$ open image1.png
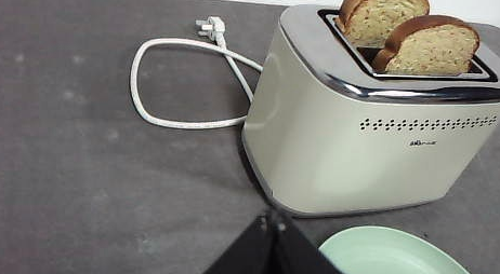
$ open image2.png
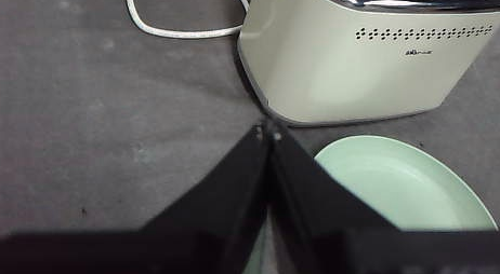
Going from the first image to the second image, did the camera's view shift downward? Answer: yes
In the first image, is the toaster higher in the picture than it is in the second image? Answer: no
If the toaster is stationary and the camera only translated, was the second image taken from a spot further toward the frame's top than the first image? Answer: no
